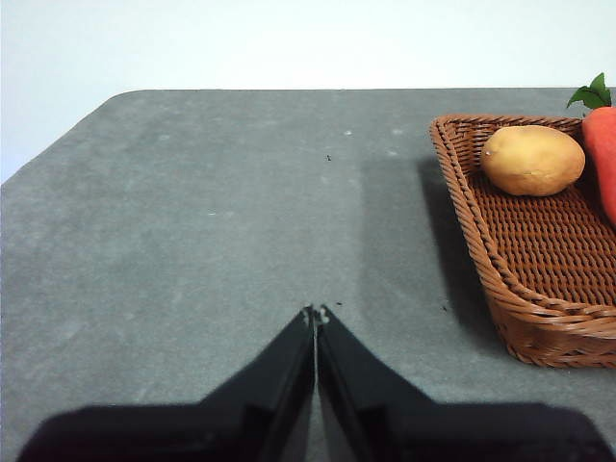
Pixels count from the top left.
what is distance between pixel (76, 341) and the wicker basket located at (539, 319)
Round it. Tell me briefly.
Estimated: 10 in.
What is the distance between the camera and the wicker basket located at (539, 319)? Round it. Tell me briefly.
8 in from the camera.
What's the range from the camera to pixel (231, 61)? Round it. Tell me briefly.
Looks like 28 in.
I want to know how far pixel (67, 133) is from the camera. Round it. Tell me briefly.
Roughly 22 in.
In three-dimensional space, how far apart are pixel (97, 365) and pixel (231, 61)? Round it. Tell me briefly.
22 in or so.
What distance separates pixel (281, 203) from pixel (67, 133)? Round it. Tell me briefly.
Close to 14 in.
